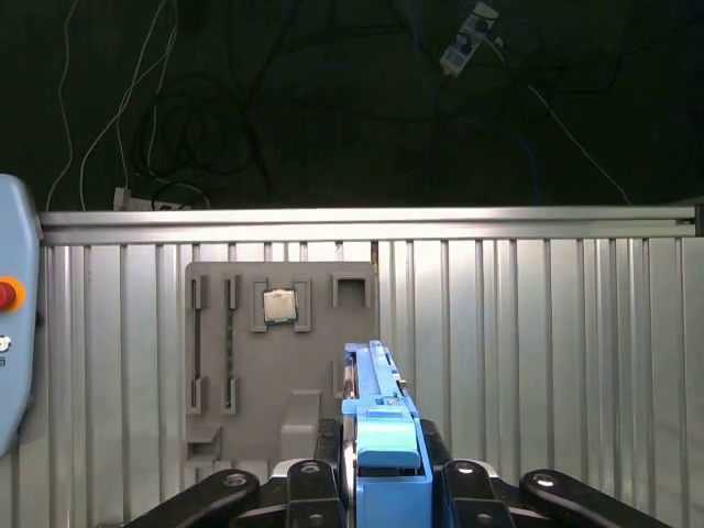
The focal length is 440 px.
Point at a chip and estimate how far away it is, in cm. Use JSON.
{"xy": [278, 305], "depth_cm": 46.7}
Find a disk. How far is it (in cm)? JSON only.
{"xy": [384, 440], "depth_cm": 12.1}
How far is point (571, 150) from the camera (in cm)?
136.3
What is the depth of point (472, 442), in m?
0.494
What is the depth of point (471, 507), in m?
0.095
